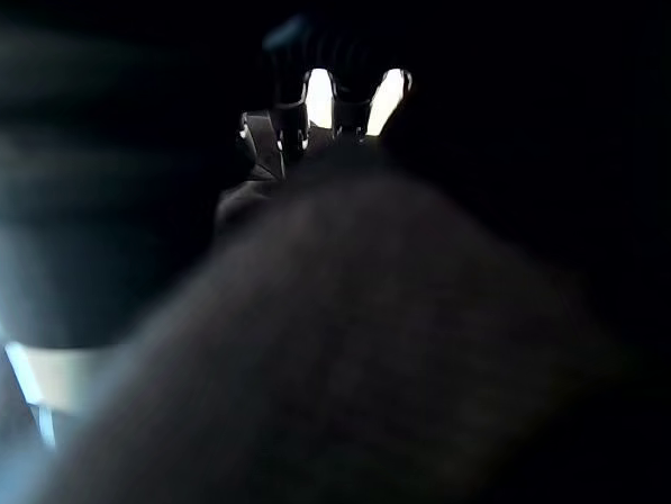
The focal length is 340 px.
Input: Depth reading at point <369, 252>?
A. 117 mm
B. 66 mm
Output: B.
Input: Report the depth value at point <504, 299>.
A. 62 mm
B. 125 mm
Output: A.
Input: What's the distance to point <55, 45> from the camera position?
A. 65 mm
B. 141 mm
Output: A.
